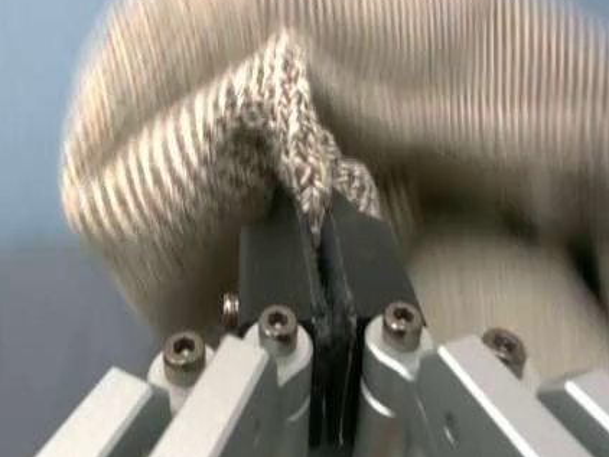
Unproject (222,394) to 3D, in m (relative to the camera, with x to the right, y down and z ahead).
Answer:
(-0.014, 0.020, 0.076)

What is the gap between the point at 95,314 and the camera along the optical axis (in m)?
0.349

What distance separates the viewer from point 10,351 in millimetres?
323

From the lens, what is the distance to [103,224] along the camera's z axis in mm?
133

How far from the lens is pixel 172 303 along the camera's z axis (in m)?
0.150

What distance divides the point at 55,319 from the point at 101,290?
0.129 feet

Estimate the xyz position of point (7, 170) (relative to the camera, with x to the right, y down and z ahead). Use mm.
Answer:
(-349, -51, 515)

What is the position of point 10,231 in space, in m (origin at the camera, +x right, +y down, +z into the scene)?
(-0.357, 0.003, 0.533)

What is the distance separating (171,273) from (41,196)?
0.478 metres

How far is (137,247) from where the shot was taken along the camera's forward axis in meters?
0.136

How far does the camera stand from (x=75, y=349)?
323 mm

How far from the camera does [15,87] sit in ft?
1.606

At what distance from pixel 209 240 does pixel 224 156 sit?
0.021 m

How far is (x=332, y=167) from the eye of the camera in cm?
13.6

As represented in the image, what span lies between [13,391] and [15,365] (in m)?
0.023

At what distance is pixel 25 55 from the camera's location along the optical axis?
0.483 m

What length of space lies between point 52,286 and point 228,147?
31.9 cm
